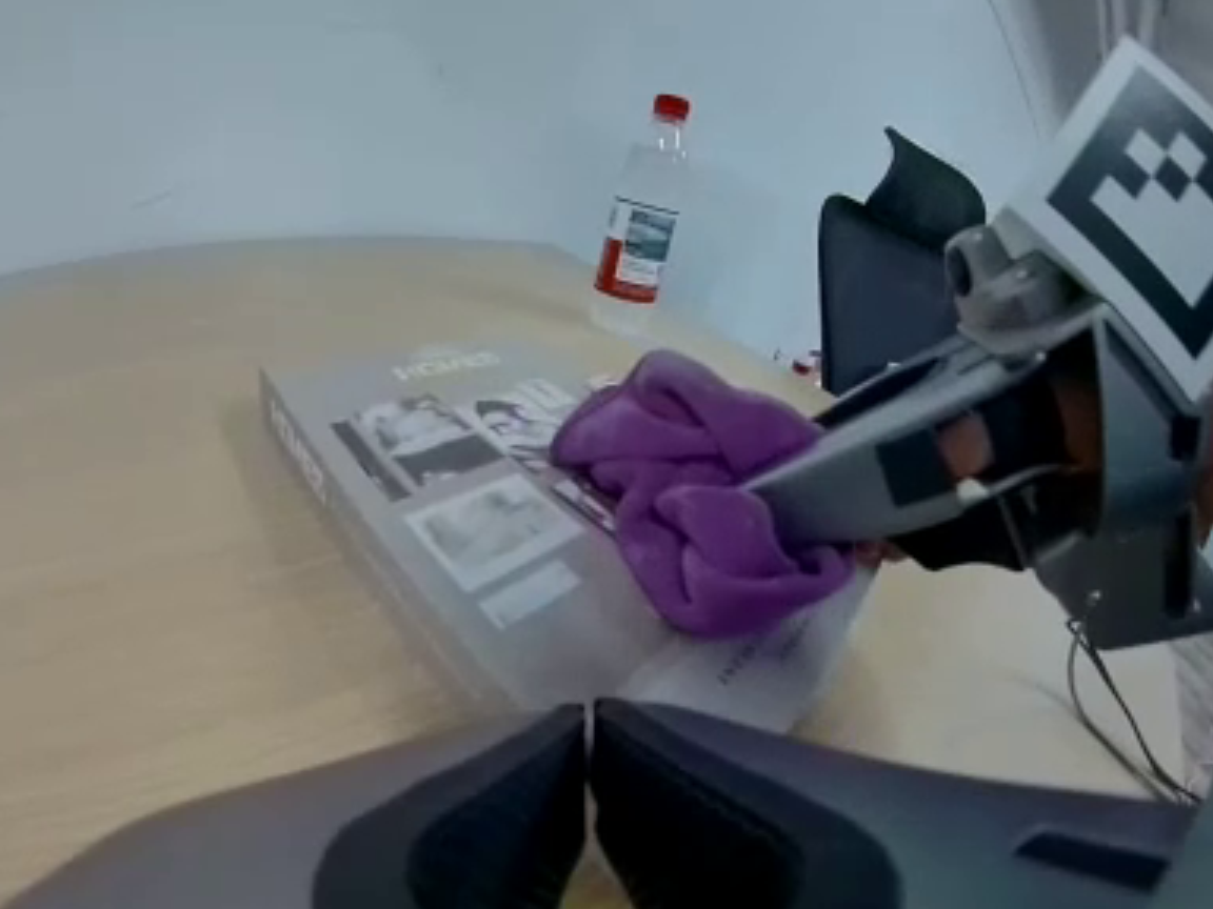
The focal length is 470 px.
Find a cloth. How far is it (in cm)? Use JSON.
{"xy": [664, 443], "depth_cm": 16.6}
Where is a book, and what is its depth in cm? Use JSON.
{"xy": [421, 452], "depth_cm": 18.6}
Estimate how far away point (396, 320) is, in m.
0.403
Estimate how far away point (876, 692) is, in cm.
17.4
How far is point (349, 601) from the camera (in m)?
0.164
